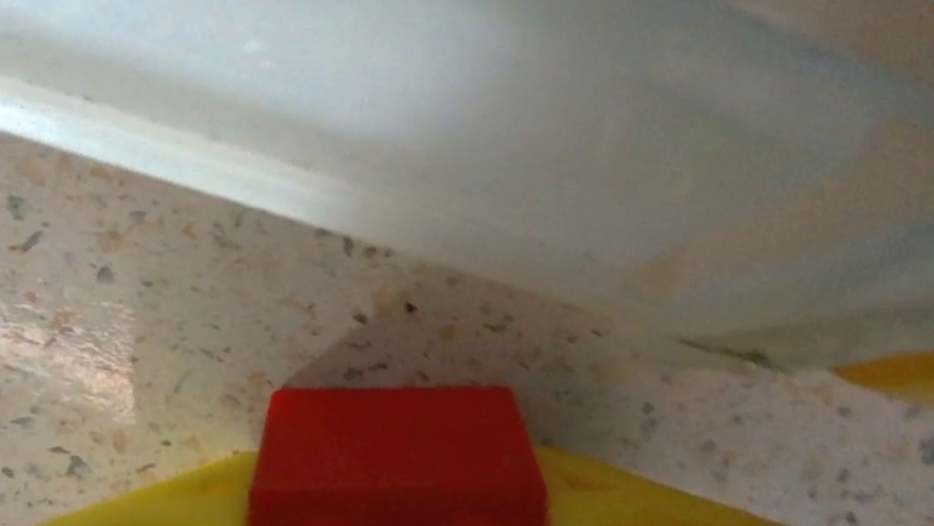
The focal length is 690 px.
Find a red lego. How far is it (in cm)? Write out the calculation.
Location: (398, 476)
Opposite edges: (250, 513), (547, 513)
Span in the image = 547 - 250 = 297 px
Physical span ≈ 3.1 cm
Depth = focal length × physical span / span in the image = 690 × 3.1 / 297 = 7.2 cm
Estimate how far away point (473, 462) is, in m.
0.07
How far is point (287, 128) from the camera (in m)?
0.05
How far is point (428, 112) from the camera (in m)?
0.06
